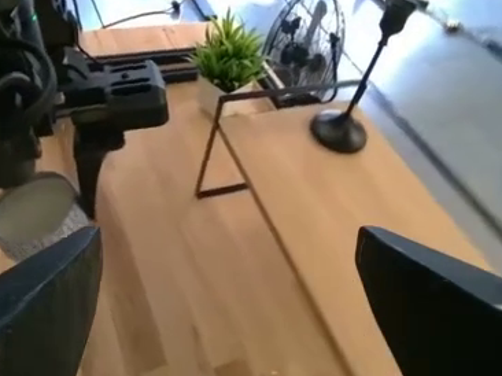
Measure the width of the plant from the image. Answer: approximately 0.103m
